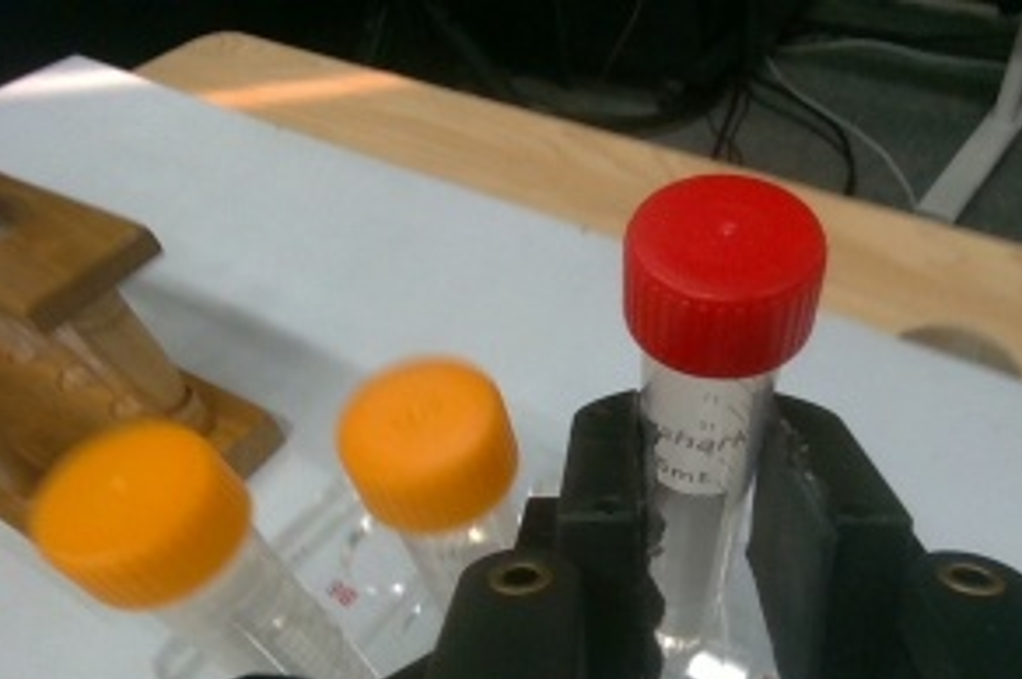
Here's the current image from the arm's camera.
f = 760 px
Question: Horizontally in the camera view, the space between the orange-capped tube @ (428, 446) and the red cap @ (726, 243) lies on which side of the orange-capped tube, left or right?
(1) right
(2) left
Answer: 1

Question: Which one, the orange-capped tube or the red cap @ (726, 243), is not the leftmost of the two?
(1) the orange-capped tube
(2) the red cap
Answer: 2

Question: Compared with the orange-capped tube, does the red cap @ (726, 243) have more room between it and the photo's top edge?
(1) yes
(2) no
Answer: 2

